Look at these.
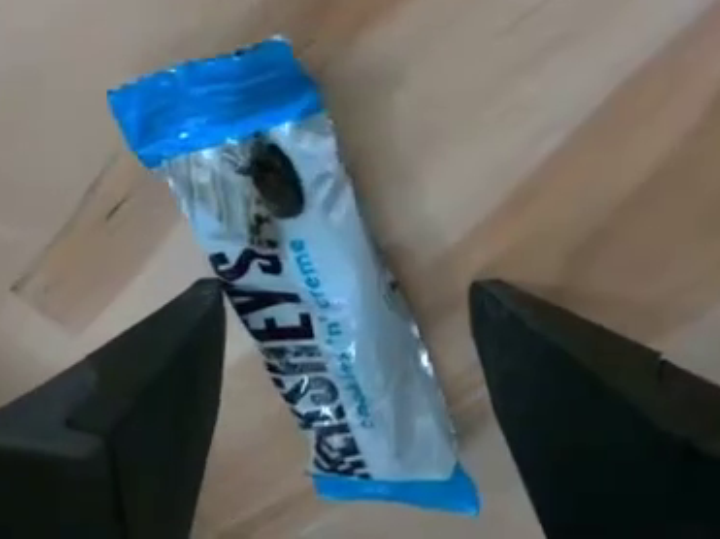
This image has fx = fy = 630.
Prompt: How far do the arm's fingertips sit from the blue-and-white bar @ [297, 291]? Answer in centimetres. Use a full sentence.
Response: The separation between the fingertips and the blue-and-white bar @ [297, 291] measures 1.8 centimeters.

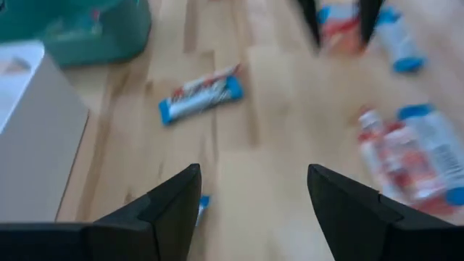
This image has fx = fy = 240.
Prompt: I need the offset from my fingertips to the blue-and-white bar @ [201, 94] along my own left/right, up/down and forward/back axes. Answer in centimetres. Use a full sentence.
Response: Expressed in the hand's own frame, the displacement to the blue-and-white bar @ [201, 94] is 4.7 centimeters left, 0.6 centimeters up and 16.4 centimeters forward.

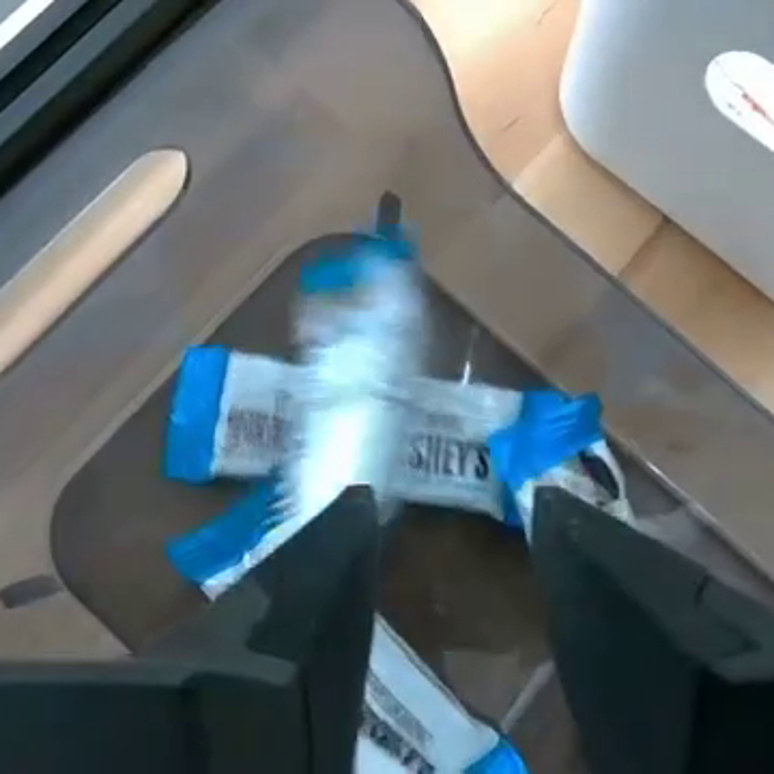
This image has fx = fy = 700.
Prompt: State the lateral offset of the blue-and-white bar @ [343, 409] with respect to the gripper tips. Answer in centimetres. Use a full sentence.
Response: For the fingers to line up with the blue-and-white bar @ [343, 409], the hand should shift 2.2 centimeters left.

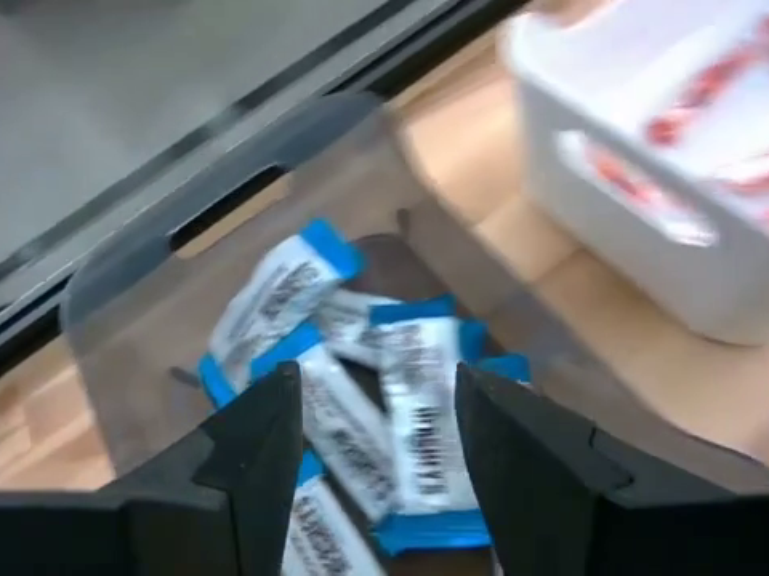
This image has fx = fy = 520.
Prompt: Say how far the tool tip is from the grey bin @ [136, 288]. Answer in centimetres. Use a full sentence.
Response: Right now, the grey bin @ [136, 288] is 14.1 centimeters from the gripper tips.

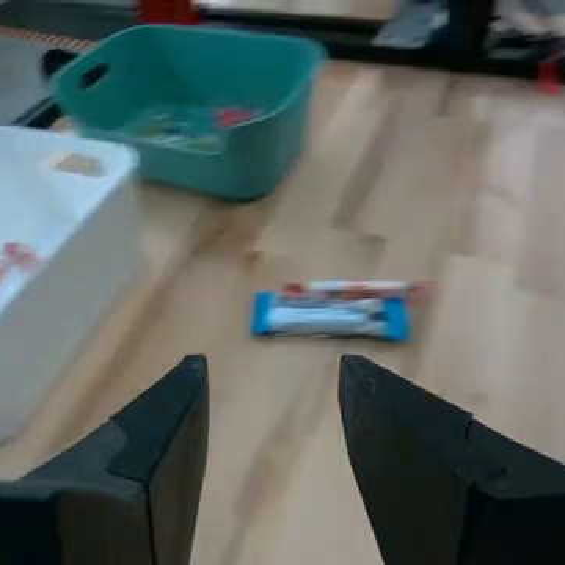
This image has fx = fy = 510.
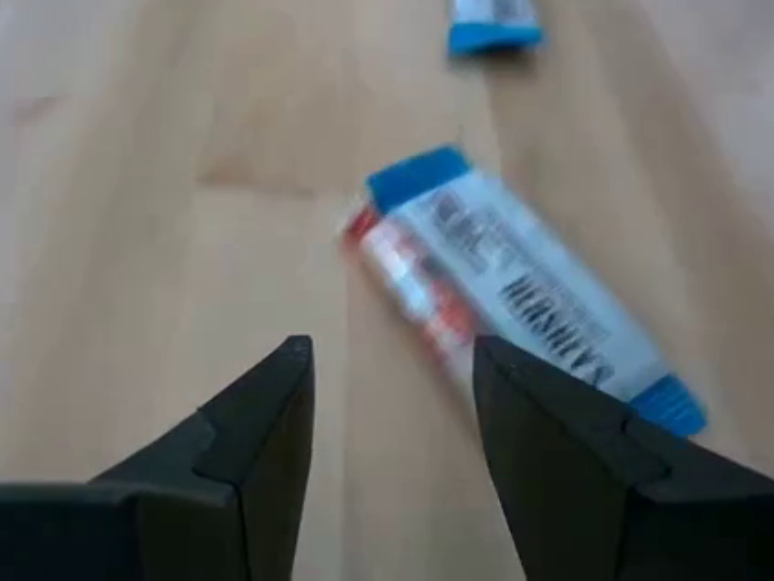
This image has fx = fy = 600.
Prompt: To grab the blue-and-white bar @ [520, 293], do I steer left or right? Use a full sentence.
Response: To reach the blue-and-white bar @ [520, 293], the hand has to go right.

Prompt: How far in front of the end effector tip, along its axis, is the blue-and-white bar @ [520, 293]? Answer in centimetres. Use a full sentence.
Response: Along the tool axis, the blue-and-white bar @ [520, 293] sits beyond the tool tip by 3.5 centimeters.

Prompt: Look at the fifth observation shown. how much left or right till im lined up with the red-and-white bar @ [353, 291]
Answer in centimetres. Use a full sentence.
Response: Compared with the fingertips, the red-and-white bar @ [353, 291] sits off to the side by 6.9 centimeters right.

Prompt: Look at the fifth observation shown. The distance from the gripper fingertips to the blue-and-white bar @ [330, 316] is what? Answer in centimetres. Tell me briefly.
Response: The blue-and-white bar @ [330, 316] sits 20.7 centimeters from the gripper's fingertips.

